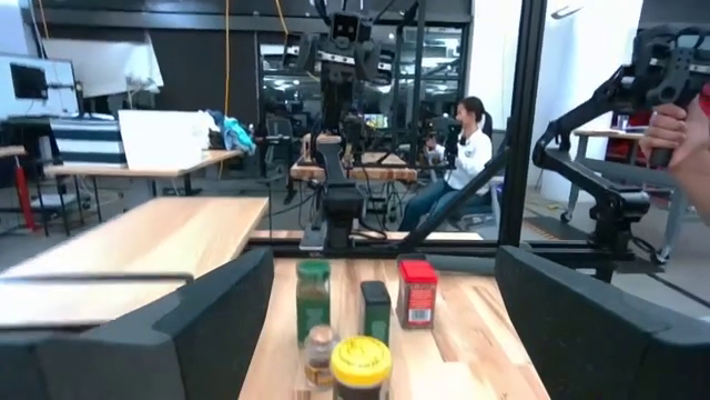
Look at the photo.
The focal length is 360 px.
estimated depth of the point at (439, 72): 172.3 inches
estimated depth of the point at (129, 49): 182.2 inches
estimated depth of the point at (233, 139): 149.7 inches
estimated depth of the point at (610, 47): 135.3 inches
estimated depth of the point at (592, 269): 30.8 inches
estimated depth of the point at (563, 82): 146.5 inches
